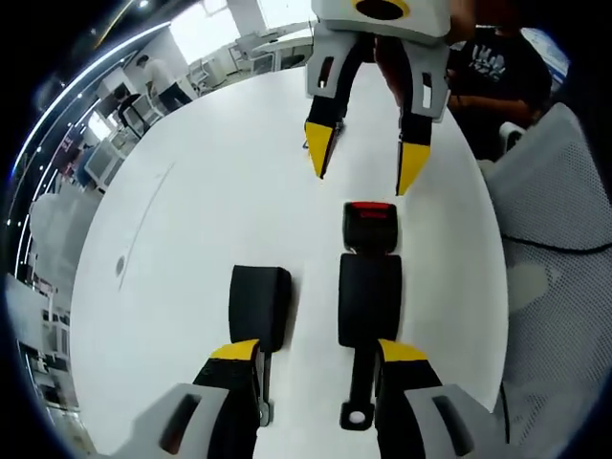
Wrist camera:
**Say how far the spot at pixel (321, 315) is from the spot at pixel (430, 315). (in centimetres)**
9.8 cm

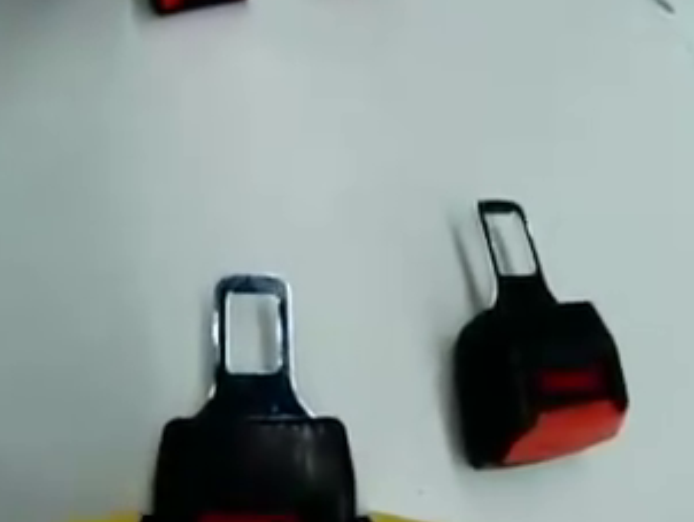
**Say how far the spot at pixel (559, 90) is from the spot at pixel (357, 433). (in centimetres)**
20.5 cm

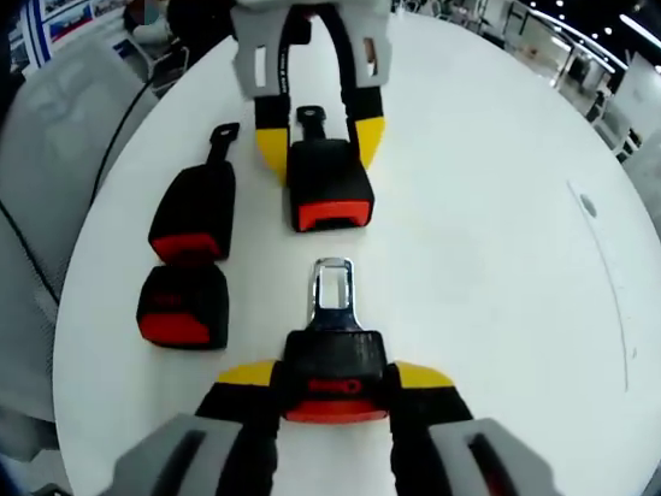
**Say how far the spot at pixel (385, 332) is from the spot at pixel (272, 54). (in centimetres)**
17.4 cm

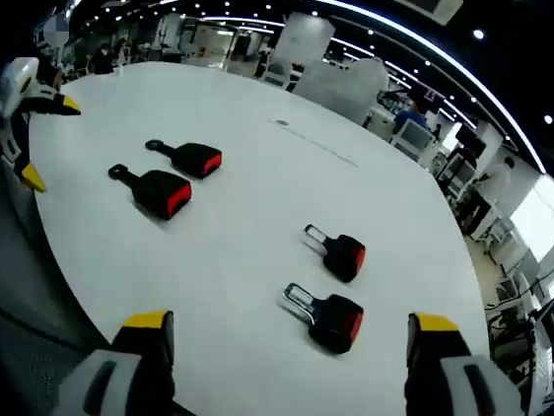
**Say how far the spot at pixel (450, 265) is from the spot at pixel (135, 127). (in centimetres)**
100.5 cm

